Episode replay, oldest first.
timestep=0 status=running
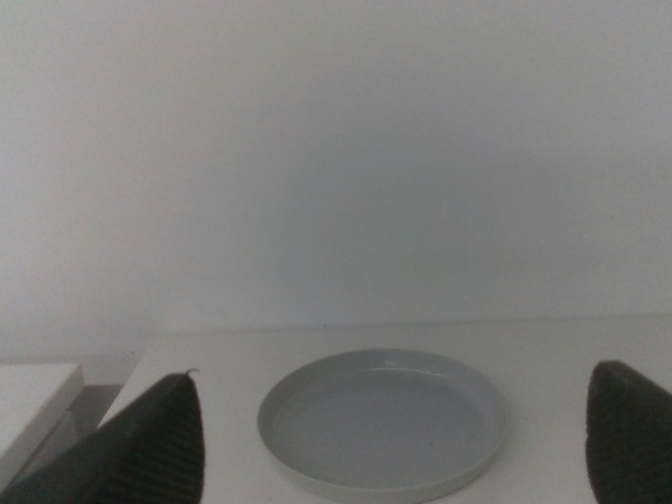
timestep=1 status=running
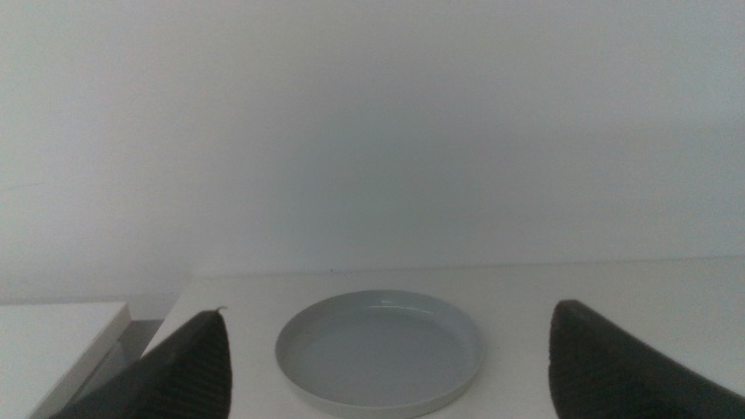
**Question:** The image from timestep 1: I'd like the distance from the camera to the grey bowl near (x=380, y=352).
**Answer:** 48.1cm

